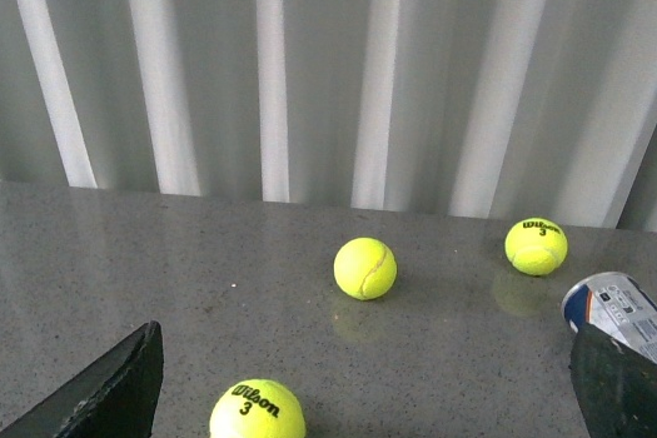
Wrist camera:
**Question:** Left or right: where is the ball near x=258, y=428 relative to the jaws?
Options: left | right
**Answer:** left

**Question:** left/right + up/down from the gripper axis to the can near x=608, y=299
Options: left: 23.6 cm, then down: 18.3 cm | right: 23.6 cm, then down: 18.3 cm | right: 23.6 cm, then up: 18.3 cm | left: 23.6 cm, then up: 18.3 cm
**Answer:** right: 23.6 cm, then down: 18.3 cm

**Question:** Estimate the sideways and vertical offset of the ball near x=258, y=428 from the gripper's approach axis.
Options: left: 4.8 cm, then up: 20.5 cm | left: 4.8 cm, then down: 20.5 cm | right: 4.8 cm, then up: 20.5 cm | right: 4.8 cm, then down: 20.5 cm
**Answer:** left: 4.8 cm, then down: 20.5 cm

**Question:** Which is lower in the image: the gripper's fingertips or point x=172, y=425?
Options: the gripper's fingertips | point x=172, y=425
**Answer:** point x=172, y=425

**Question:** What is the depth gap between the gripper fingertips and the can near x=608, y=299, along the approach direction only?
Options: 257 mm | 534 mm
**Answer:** 257 mm

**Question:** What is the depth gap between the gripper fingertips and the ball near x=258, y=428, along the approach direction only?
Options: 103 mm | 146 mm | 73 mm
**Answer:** 146 mm

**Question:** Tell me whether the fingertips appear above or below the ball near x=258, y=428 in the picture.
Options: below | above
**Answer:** above

